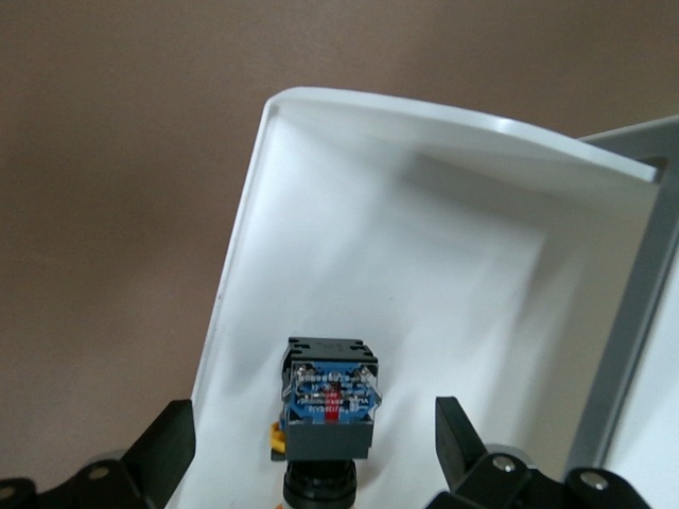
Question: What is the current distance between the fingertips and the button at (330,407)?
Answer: 0.01 metres

